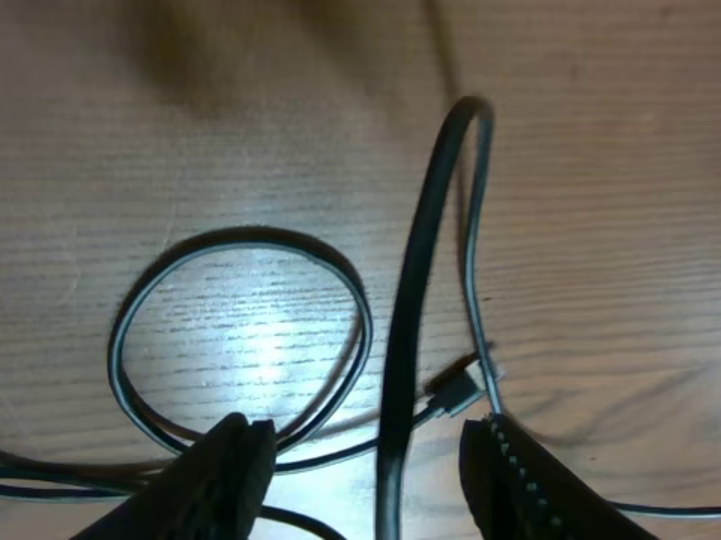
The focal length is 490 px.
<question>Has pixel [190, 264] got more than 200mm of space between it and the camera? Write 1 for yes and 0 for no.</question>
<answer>0</answer>
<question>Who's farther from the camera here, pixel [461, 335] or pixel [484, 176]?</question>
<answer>pixel [461, 335]</answer>
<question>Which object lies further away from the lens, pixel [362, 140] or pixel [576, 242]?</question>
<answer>pixel [576, 242]</answer>
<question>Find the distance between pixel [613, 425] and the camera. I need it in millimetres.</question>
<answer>250</answer>
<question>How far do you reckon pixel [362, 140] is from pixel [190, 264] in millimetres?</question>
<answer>71</answer>
